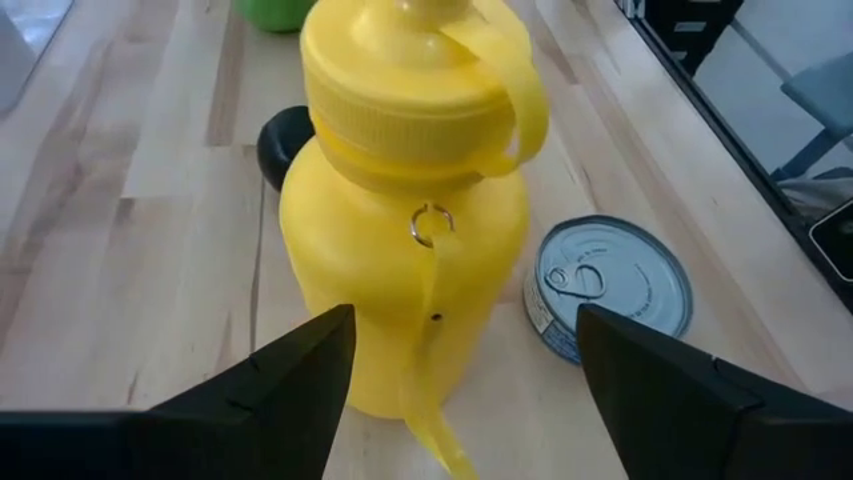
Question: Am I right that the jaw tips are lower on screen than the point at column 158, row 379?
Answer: no

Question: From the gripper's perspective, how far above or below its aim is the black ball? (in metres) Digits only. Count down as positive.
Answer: -0.029

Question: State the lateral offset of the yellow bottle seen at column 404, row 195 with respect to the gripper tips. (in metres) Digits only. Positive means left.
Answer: 0.016

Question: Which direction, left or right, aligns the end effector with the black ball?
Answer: left

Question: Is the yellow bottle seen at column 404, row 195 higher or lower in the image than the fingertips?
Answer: higher

